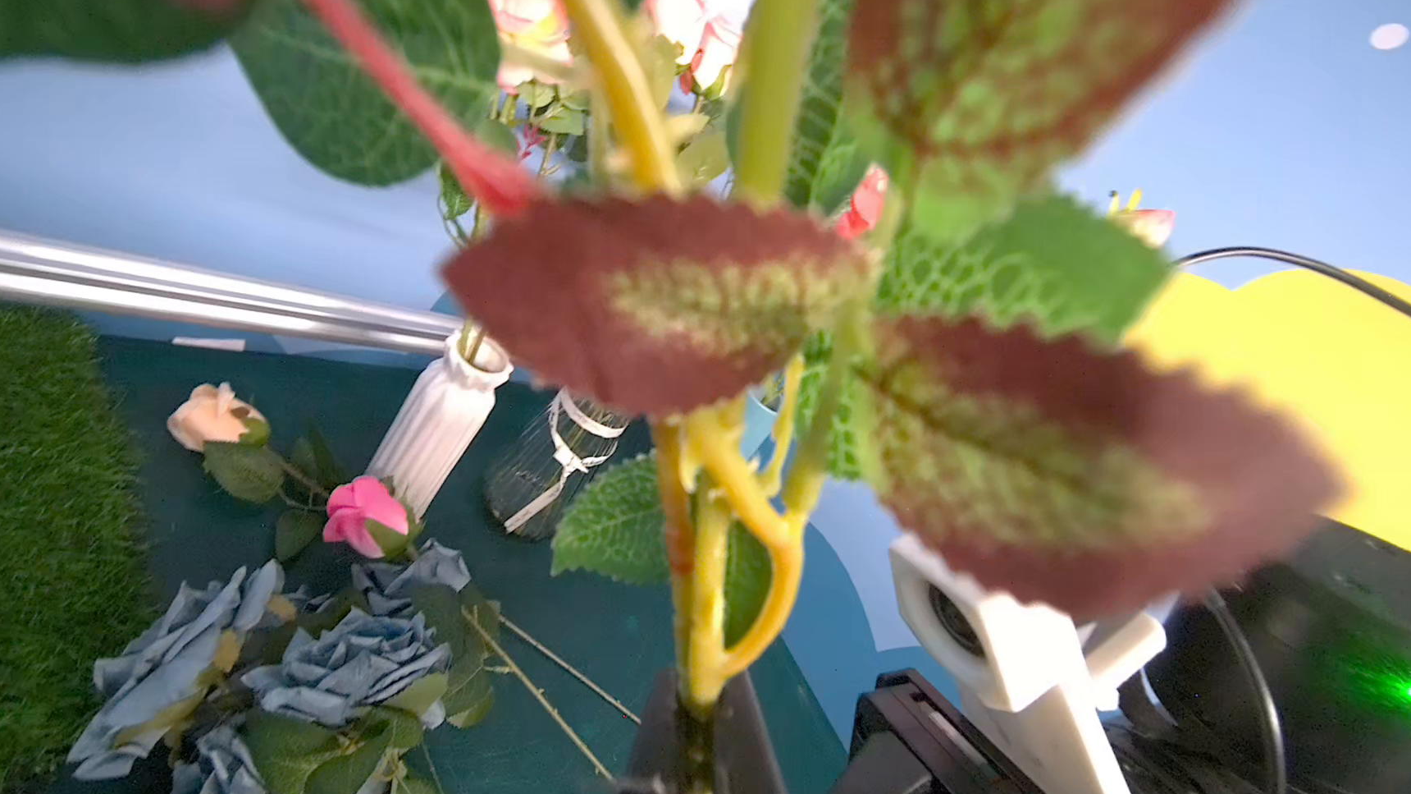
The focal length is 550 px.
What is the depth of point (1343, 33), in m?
0.50
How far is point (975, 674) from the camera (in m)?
0.12
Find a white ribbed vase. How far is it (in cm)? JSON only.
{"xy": [451, 398], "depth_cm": 39.0}
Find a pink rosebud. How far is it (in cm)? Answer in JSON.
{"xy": [363, 501], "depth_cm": 36.5}
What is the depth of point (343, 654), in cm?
27.3
